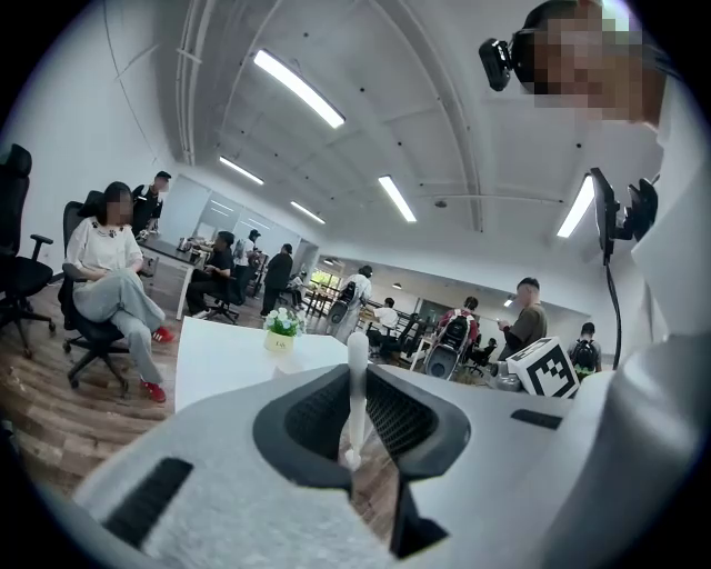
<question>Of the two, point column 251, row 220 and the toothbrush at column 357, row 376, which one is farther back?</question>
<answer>point column 251, row 220</answer>
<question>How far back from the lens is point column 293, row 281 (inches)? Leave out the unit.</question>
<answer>185.5</answer>
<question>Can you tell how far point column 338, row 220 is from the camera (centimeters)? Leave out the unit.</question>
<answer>569.2</answer>
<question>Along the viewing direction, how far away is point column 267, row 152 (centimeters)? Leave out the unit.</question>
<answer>341.1</answer>
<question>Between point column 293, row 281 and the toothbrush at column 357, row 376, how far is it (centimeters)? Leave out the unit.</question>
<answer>496.0</answer>
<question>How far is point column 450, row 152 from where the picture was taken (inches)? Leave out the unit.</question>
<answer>82.1</answer>
